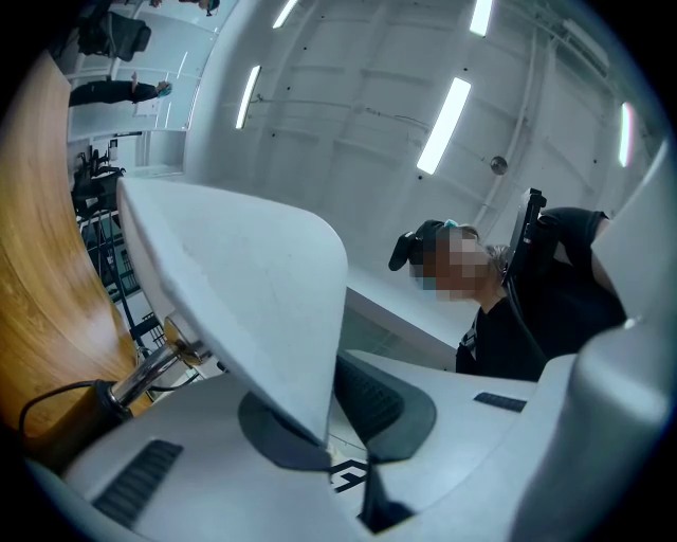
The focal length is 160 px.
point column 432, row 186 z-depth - 194.8 centimeters
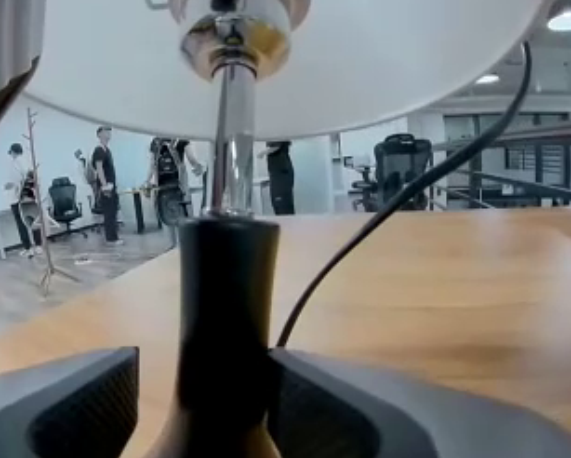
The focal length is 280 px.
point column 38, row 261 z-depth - 266.4 centimeters
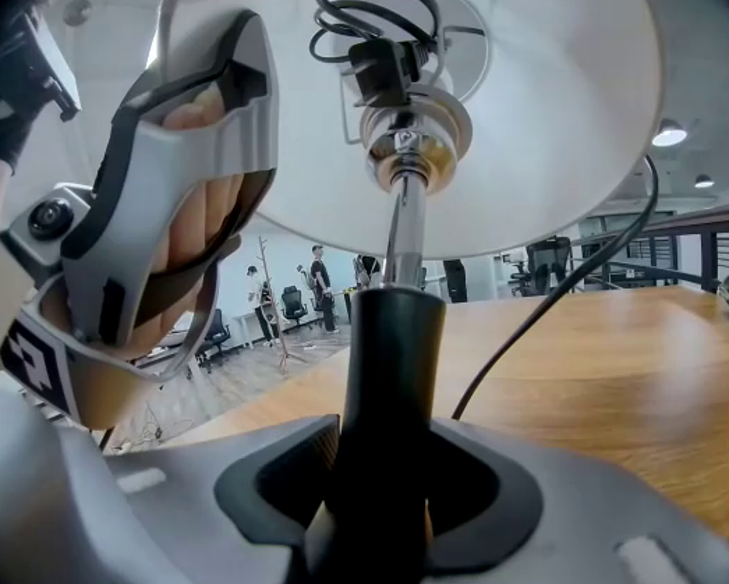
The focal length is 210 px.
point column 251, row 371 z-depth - 269.6 centimeters
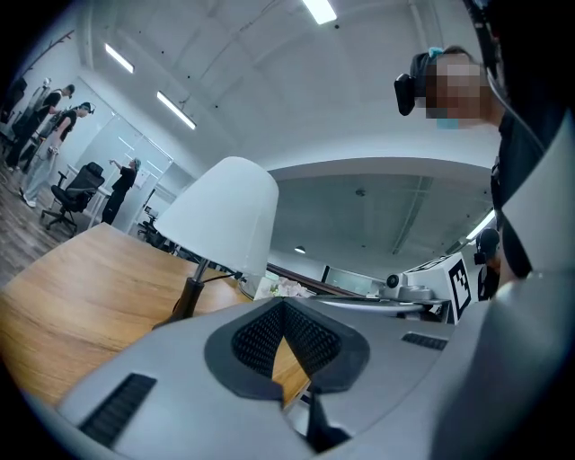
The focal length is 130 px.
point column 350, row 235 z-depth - 415.4 centimeters
